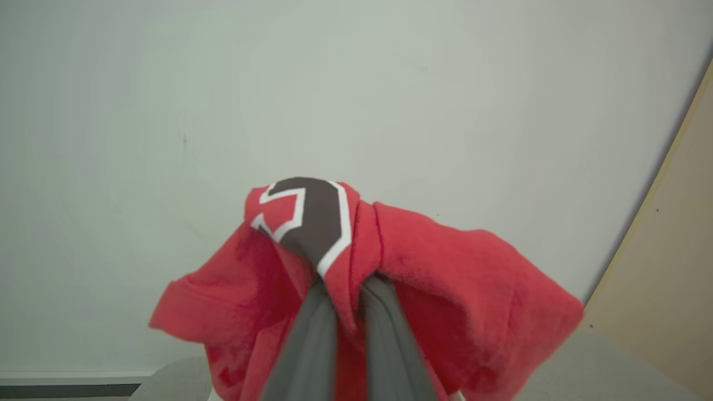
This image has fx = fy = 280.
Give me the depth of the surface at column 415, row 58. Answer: 494mm
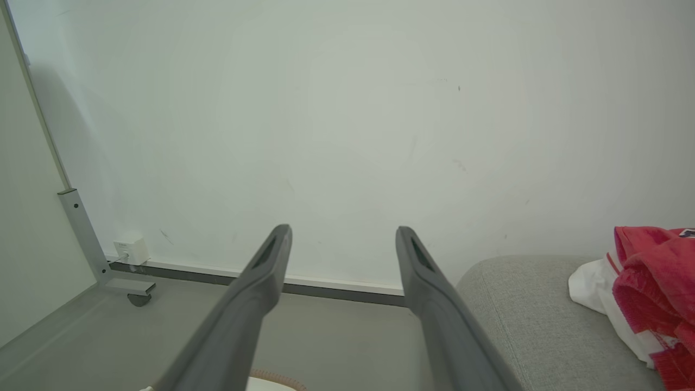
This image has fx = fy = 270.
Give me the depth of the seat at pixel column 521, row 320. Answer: 309mm
